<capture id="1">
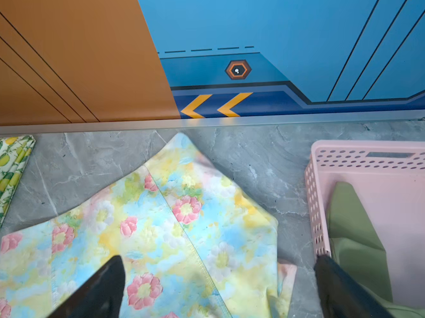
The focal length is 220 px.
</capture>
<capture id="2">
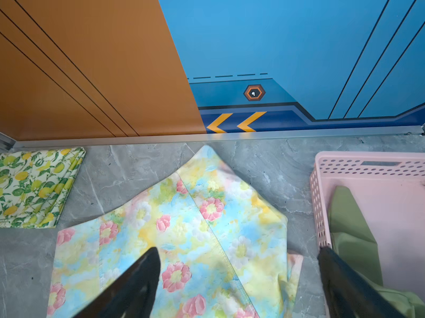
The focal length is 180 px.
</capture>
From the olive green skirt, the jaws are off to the left as seen in the photo.
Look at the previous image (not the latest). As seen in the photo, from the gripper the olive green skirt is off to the right.
